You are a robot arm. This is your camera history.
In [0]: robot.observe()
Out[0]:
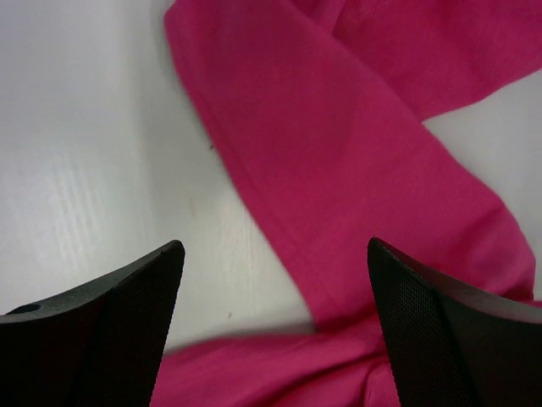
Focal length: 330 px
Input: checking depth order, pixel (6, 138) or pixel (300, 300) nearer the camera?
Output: pixel (6, 138)
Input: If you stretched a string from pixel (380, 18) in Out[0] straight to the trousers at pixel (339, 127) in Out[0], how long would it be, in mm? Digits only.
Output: 92
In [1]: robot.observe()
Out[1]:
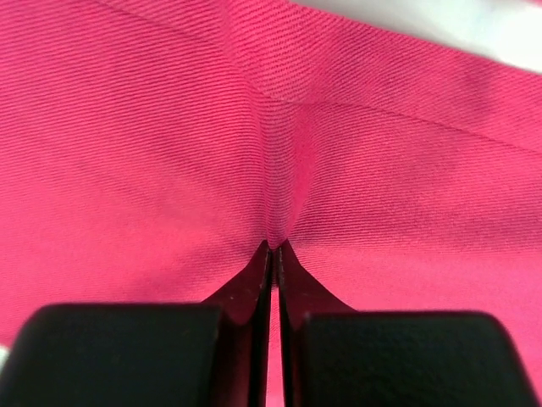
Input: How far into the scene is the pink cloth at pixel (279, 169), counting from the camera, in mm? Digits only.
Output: 129
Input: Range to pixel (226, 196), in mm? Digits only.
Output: 143
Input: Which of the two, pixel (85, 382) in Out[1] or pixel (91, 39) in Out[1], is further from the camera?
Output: pixel (91, 39) in Out[1]
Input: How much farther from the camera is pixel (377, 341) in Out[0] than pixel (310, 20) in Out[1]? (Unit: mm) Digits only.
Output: 197
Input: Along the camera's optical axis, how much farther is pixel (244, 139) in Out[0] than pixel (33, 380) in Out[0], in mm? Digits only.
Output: 178
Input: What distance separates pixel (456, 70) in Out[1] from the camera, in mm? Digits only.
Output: 117
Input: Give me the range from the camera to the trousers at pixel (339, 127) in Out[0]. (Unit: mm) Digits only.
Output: 257
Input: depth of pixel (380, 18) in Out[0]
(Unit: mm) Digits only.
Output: 257
